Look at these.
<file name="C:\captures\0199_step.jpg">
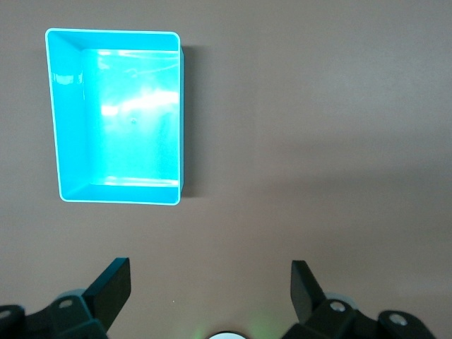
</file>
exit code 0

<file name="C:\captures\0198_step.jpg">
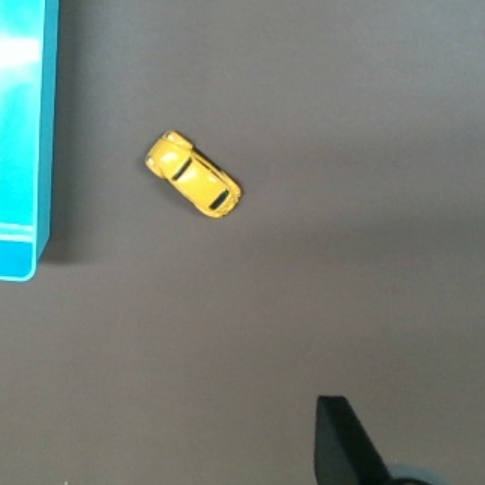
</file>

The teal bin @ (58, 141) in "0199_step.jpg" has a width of 9.9 inches.
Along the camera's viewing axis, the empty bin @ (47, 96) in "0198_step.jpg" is 22.0 inches out.
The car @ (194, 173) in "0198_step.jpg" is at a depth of 23.4 inches.
